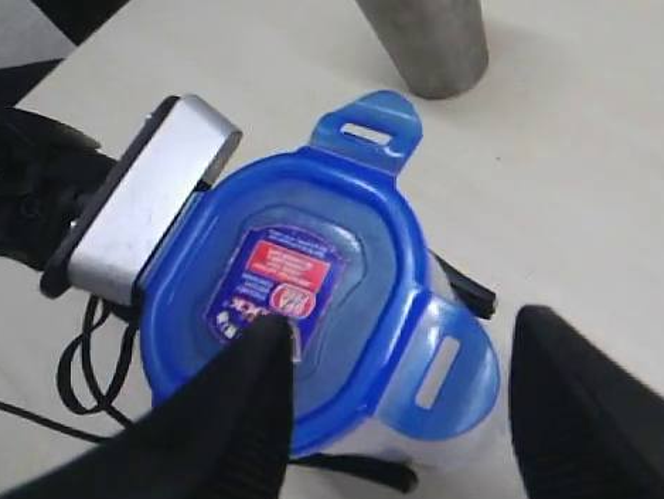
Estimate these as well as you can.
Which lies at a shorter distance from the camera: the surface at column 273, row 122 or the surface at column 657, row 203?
The surface at column 657, row 203
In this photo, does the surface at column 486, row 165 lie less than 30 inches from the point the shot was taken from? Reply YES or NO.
YES
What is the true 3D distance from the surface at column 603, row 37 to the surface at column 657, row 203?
5.4 inches
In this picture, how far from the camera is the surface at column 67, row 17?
30.5 inches
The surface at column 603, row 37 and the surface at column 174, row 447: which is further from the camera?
The surface at column 603, row 37
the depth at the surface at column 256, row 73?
22.6 inches
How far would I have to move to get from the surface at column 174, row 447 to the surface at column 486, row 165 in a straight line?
15.3 inches
